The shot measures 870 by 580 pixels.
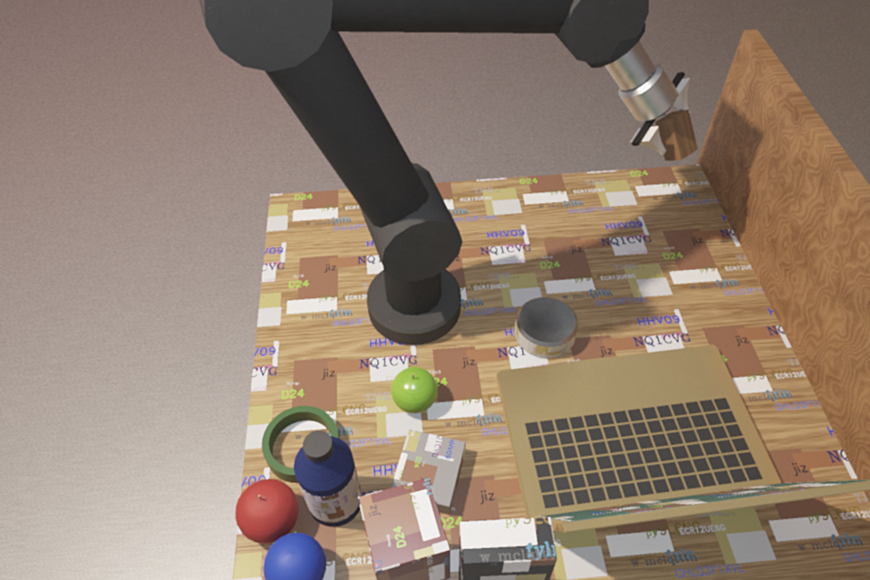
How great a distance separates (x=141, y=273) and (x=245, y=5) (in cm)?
155.0

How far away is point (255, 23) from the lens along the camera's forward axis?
55.2cm

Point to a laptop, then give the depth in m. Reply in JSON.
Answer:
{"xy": [640, 440], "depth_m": 0.845}

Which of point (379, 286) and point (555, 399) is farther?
point (379, 286)

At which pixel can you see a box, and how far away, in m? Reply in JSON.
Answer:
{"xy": [406, 533], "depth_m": 0.616}

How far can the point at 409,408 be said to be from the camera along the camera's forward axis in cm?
85.8

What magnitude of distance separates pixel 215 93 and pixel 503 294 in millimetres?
1844

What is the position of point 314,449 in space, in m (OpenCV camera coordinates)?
(-0.122, 0.163, 0.698)

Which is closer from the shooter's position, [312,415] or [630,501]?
[630,501]

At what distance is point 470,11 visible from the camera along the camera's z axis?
673 millimetres

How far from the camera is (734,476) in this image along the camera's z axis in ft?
2.672

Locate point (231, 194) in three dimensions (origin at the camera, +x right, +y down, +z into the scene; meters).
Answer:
(-0.631, -0.296, 2.124)

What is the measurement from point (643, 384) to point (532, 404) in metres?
0.151

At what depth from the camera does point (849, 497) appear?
31.83 inches

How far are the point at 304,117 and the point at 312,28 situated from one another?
4.39 inches

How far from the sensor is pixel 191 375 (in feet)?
5.599

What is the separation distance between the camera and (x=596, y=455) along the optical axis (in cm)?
83.5

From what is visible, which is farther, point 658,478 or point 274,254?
point 274,254

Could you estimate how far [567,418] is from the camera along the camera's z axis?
868 millimetres
